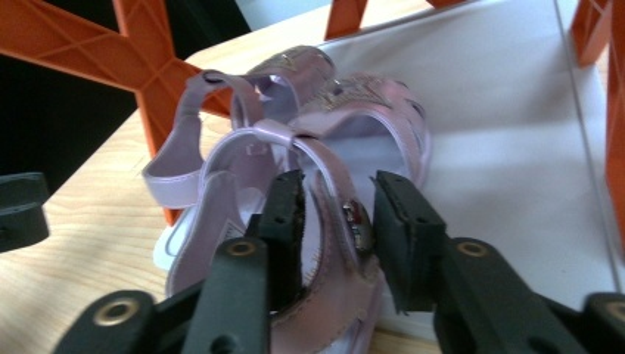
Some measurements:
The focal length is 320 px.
Which is further off, the spot at pixel (437, 86) or the heel strap seen at (325, 177)?
The spot at pixel (437, 86).
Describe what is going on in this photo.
A robot gripper with black fingers is reaching for a pair of light purple, strappy children's shoes. The shoes are beside a pale, flat panel with orange plastic supports around it, on a light wood-look surface.
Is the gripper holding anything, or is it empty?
The gripper's black fingers are on either side of the front of a shoe, and seem to be gripping it.
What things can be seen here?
There is a pair of light purple shoes, a black gripper, orange plastic supports, a pale flat panel and a light wood-look surface.
How far back from the lens is the orange legs seen at (149, 50)? A rough figure will do.
0.21m.
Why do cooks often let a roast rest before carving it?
Resting helps the meat hold on to more of its juices when it is cut.
